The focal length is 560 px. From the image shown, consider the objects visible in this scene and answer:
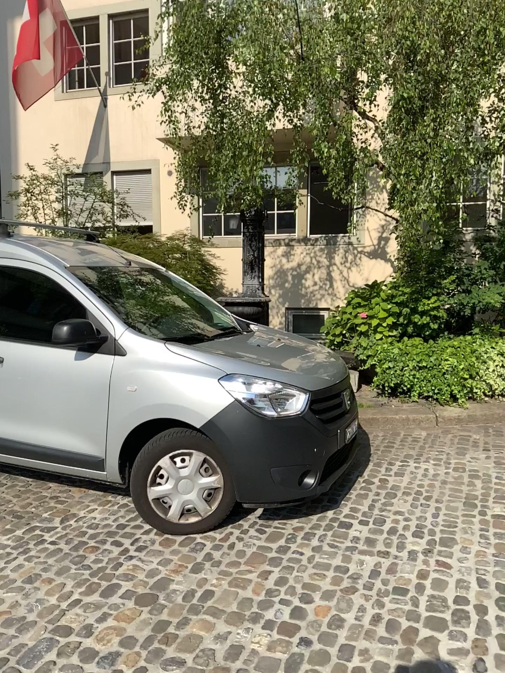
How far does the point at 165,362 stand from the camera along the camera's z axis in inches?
125

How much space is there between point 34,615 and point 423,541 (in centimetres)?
196

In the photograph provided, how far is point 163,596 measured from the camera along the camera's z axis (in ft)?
8.36

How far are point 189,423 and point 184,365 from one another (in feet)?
1.06

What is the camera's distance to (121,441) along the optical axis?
3174 mm

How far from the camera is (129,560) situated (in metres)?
2.85

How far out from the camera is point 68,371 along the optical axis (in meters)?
3.35

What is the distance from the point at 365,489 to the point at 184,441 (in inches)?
53.0

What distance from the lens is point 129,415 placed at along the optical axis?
317 cm

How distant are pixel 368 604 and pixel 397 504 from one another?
1097 millimetres

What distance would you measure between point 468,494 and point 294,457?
1382 mm

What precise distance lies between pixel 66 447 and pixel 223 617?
5.06 feet

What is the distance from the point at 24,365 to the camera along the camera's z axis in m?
3.46

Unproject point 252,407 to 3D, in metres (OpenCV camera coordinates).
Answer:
(-0.01, 0.38, 2.93)

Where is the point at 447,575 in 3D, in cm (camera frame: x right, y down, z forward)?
(93, 116, 269)

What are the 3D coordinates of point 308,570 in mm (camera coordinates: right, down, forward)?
(266, 1160, 2746)

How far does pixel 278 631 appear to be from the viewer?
2297mm

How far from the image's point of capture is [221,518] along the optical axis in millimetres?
3199
